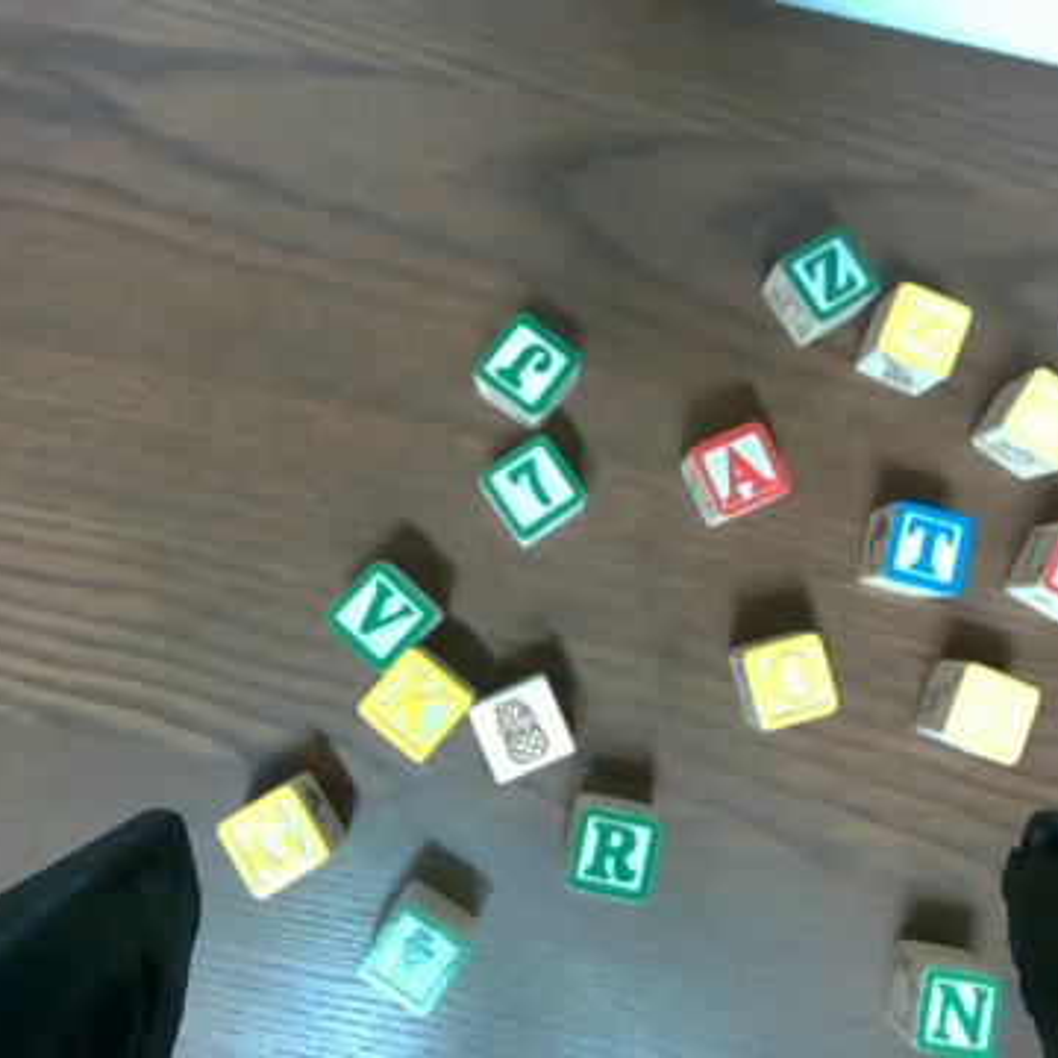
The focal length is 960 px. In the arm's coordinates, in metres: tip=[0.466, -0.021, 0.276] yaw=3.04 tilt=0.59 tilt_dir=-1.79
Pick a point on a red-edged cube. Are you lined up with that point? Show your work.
Red-edged cube: pixel (736, 468)
Going straight down, the gripper lands at: (536, 716)
Error right in the picture ~ 0.073 m
Error up in the picture ~ 0.091 m
Picture right, in the arm's axes = (cos(yaw), sin(yaw)) = (cos(3.04), sin(3.04)) = (-0.995, 0.101)
Picture up, in the arm's axes = (-sin(yaw), cos(yaw)) = (-0.101, -0.995)
Move = error right * picture right + error up * picture up = 0.073 * (-0.995, 0.101) + 0.091 * (-0.101, -0.995) = (-0.082, -0.083) m
Goal = tip + move = (0.466, -0.021) + (-0.082, -0.083) = (0.384, -0.104) m
Length of the move = sqrt((-0.082)**2 + (-0.083)**2) = 0.117 m
Lined up (within 0.02 m)? 0.117 >= 0.02, so no
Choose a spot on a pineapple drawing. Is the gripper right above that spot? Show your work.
Pineapple drawing: pixel (524, 739)
Going straight down, the gripper lands at: (536, 716)
Error right in the picture ~ -0.003 m
Error up in the picture ~ -0.008 m
Picture right, in the arm's axes = (cos(yaw), sin(yaw)) = (cos(3.04), sin(3.04)) = (-0.995, 0.101)
Picture up, in the arm's axes = (-sin(yaw), cos(yaw)) = (-0.101, -0.995)
Move = error right * picture right + error up * picture up = -0.003 * (-0.995, 0.101) + (-0.008) * (-0.101, -0.995) = (0.004, 0.008) m
Goal = tip + move = (0.466, -0.021) + (0.004, 0.008) = (0.470, -0.013) m
Length of the move = sqrt(0.004**2 + 0.008**2) = 0.009 m
Lined up (within 0.02 m)? 0.009 < 0.02, so yes
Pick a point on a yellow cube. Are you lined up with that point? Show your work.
Yellow cube: pixel (415, 706)
Going straight down, the gripper lands at: (536, 716)
Error right in the picture ~ -0.042 m
Error up in the picture ~ 0.003 m
Picture right, in the arm's axes = (cos(yaw), sin(yaw)) = (cos(3.04), sin(3.04)) = (-0.995, 0.101)
Picture up, in the arm's axes = (-sin(yaw), cos(yaw)) = (-0.101, -0.995)
Move = error right * picture right + error up * picture up = -0.042 * (-0.995, 0.101) + 0.003 * (-0.101, -0.995) = (0.041, -0.007) m
Goal = tip + move = (0.466, -0.021) + (0.041, -0.007) = (0.507, -0.028) m
Length of the move = sqrt(0.041**2 + (-0.007)**2) = 0.042 m
Lined up (within 0.02 m)? 0.042 >= 0.02, so no
